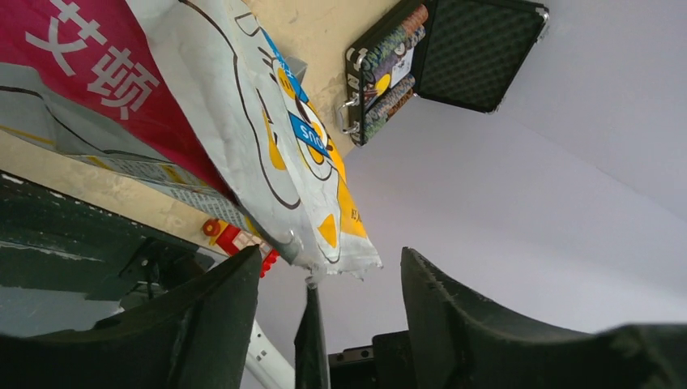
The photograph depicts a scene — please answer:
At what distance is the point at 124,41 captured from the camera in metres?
0.147

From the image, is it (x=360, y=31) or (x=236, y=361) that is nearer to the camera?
(x=236, y=361)

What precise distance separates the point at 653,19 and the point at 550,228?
0.436 metres

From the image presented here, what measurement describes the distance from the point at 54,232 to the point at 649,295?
1035 millimetres

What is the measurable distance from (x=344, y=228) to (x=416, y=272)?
121 millimetres

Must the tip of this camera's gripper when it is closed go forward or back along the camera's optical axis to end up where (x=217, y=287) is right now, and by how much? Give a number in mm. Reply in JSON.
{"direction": "back", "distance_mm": 50}

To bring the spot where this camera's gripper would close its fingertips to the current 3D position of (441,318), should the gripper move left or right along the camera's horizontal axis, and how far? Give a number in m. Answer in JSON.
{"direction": "right", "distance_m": 0.031}

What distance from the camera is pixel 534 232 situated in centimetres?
80.1

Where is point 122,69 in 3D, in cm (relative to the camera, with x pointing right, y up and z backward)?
(-9.8, 5.5, -14.9)

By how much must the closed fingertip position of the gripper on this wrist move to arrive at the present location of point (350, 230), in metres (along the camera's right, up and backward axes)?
(0.009, 0.001, -0.100)

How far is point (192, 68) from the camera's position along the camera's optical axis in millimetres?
129

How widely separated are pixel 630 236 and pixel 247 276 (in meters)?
0.935

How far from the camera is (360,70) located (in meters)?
0.606

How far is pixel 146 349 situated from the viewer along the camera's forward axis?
0.206 feet

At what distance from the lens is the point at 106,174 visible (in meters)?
0.382

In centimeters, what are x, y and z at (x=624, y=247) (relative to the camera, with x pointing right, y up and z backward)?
(61.5, -11.1, -76.8)

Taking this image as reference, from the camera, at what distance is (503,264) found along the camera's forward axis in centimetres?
78.7

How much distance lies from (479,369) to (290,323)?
0.814m

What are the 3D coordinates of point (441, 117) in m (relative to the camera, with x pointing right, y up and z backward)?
(0.249, 0.215, -0.929)

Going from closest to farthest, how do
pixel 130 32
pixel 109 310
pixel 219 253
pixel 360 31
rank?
1. pixel 130 32
2. pixel 109 310
3. pixel 360 31
4. pixel 219 253

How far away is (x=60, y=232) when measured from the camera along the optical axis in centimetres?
37.6

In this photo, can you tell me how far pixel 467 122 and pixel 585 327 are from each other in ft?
1.770

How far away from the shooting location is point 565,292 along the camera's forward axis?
751 mm

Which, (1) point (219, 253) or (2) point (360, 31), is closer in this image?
(2) point (360, 31)

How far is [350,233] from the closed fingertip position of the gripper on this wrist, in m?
0.099

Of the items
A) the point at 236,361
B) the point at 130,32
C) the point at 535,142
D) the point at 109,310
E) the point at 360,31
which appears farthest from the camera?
the point at 535,142

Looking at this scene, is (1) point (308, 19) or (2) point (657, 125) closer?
(1) point (308, 19)
